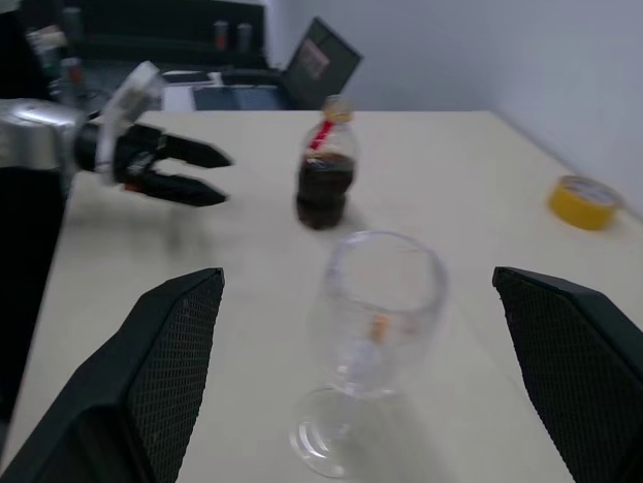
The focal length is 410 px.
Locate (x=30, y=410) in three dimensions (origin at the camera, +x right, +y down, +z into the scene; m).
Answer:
(-0.213, 0.123, 0.293)

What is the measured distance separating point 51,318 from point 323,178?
0.289 metres

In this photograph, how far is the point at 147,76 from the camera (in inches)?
13.28

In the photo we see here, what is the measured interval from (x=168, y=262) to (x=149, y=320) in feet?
1.211

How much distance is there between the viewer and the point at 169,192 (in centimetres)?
37.1

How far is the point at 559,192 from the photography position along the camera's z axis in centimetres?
58.4

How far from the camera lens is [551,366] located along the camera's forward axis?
0.079 meters

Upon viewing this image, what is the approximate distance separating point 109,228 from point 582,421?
0.465 m

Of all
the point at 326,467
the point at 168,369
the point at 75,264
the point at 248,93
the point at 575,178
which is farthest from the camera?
the point at 248,93

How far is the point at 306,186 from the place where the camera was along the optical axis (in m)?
0.455

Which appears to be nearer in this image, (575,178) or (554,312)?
(554,312)

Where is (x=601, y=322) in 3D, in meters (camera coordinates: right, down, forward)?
(0.048, 0.014, 0.069)

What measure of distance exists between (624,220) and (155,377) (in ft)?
2.380

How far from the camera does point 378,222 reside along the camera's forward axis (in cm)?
50.9

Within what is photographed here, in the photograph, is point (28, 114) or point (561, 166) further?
point (561, 166)

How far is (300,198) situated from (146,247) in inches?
6.91

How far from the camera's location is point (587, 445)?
0.226 feet

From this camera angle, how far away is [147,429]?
0.061 meters

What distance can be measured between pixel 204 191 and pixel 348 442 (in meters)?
0.247

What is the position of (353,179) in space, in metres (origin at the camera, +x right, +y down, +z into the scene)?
(0.036, -0.070, 0.458)

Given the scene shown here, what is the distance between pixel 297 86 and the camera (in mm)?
1016

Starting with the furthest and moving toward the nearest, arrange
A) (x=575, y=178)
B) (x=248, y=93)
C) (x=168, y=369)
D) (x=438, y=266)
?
1. (x=248, y=93)
2. (x=575, y=178)
3. (x=438, y=266)
4. (x=168, y=369)
